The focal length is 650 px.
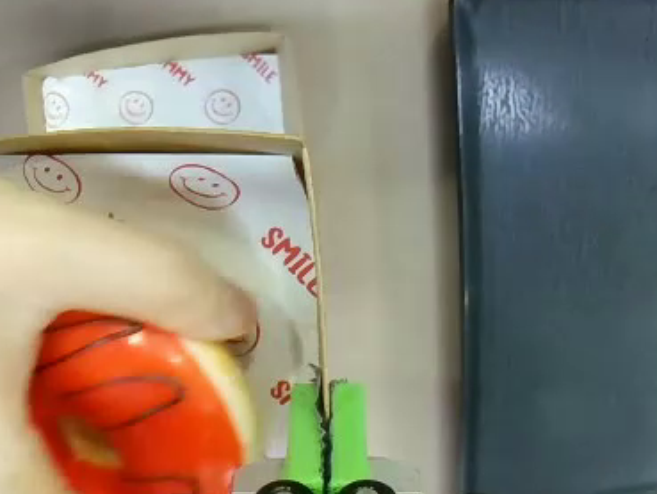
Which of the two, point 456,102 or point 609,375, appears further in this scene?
point 609,375

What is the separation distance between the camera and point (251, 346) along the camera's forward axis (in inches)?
6.04

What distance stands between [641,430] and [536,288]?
0.147m

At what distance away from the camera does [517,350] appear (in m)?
0.368

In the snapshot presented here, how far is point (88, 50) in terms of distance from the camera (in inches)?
12.09

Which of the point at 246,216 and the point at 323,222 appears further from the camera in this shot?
the point at 323,222

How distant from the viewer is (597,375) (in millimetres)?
378

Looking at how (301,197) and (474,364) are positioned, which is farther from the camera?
(474,364)

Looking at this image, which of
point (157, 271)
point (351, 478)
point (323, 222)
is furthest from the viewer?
point (323, 222)

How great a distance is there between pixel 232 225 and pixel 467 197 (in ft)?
0.663

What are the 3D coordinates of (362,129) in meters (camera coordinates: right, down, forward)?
(0.017, -0.060, 0.327)

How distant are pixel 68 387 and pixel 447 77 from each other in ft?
0.798

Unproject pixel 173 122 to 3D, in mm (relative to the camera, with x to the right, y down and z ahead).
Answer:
(-78, -63, 317)

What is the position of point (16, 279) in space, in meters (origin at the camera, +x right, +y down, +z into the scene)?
(-0.070, 0.007, 0.134)

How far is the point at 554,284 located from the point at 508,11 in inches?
6.07

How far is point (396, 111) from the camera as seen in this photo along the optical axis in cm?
32.5

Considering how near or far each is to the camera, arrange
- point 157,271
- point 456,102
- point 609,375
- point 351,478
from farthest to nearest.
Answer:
point 609,375 → point 456,102 → point 157,271 → point 351,478

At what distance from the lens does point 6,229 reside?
0.133 metres

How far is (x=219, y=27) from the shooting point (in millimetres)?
306

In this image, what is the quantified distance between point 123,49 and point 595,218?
271 mm

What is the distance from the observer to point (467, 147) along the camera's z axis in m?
0.319

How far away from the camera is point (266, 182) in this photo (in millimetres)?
146

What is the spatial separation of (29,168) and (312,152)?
7.42 inches
